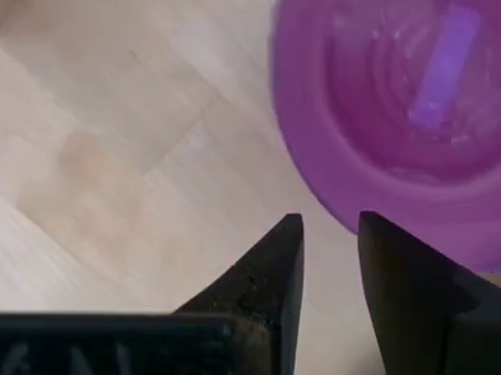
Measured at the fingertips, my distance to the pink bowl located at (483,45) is 92 mm.
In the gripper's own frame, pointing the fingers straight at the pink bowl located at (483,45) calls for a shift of 59 mm to the right and 42 mm up.
